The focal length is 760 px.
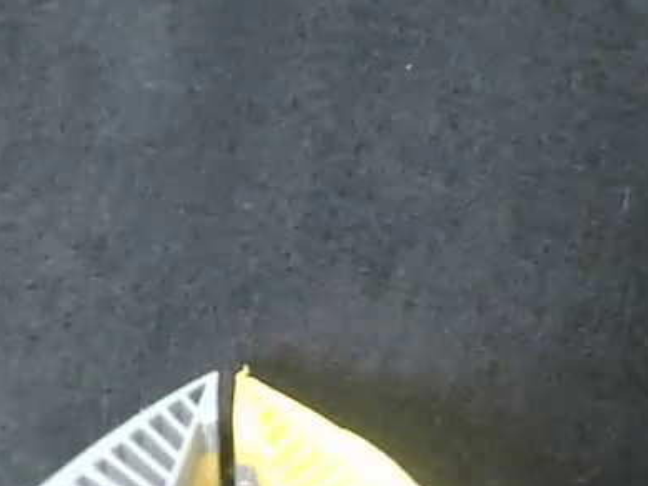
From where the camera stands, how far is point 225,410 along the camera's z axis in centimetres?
13.2

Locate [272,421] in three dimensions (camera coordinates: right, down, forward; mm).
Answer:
(-8, 27, 112)

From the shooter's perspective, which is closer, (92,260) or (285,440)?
(285,440)

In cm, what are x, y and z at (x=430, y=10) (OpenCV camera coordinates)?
(2.0, -4.3, 14.4)

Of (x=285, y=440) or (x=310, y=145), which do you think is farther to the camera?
(x=310, y=145)

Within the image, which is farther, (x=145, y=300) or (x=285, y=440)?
(x=145, y=300)

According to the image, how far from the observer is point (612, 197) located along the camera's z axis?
144 mm

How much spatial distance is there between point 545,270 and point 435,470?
4.1 cm

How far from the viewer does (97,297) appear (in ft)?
0.434

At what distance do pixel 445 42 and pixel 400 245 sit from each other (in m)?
0.039

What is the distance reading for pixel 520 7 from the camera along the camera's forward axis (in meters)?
0.146

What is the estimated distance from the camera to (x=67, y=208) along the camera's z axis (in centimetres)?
13.3

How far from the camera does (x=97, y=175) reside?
0.134 metres

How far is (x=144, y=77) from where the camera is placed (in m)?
0.137

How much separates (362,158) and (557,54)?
41mm

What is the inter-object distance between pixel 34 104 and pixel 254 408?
0.068m

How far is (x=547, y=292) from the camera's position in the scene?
0.464ft

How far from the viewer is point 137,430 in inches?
4.22

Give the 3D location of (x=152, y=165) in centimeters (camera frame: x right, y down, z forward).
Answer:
(-3.1, -1.4, 13.6)

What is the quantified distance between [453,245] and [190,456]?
0.062 meters
